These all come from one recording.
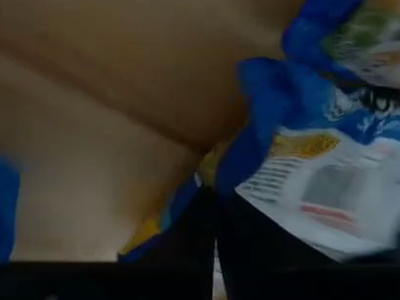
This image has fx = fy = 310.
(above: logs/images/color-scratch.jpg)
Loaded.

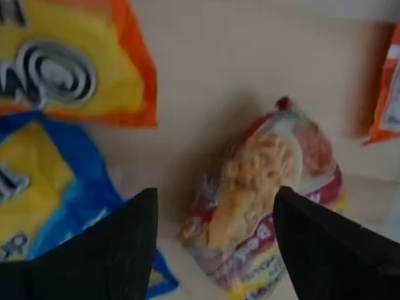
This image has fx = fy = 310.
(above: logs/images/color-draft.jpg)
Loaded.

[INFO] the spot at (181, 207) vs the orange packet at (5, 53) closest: The orange packet at (5, 53).
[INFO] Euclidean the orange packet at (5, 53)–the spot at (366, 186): 28.0 centimeters.
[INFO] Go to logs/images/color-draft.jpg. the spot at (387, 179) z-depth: 28.5 centimeters.
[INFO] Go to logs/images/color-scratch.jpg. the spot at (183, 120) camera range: 12.8 centimeters.
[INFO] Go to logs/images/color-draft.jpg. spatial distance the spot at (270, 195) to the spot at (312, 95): 8.3 centimeters.
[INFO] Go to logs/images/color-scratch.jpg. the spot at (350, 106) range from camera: 12.9 centimeters.
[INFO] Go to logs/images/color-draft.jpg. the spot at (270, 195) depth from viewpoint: 16.3 centimeters.
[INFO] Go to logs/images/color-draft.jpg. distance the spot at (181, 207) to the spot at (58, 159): 9.0 centimeters.
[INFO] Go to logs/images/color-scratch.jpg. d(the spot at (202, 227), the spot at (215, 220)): 0.7 centimeters.
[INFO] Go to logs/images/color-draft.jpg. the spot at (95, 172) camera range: 13.8 centimeters.
